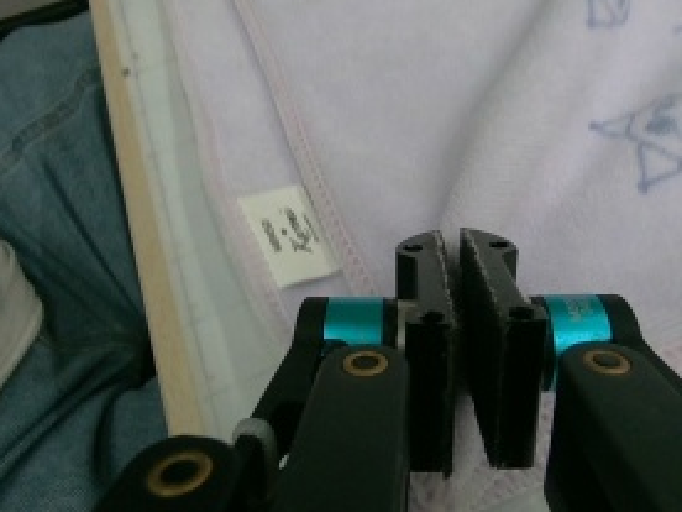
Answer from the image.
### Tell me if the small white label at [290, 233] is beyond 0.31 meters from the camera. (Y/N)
N.

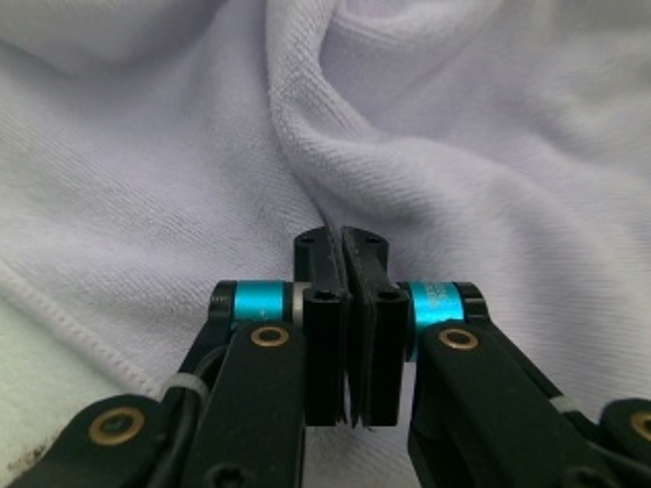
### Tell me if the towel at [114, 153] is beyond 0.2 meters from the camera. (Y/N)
N.

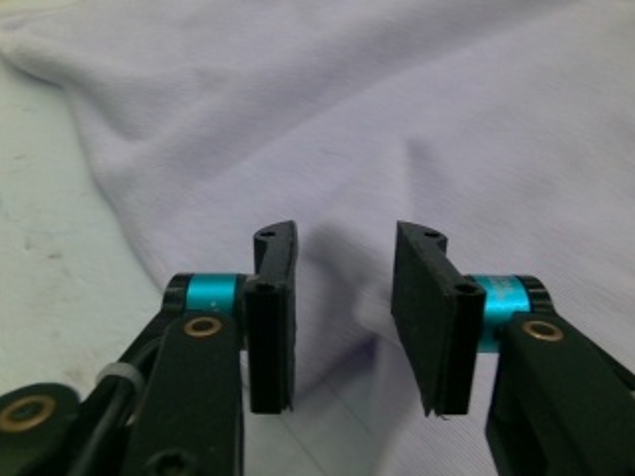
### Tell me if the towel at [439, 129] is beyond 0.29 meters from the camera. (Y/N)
N.

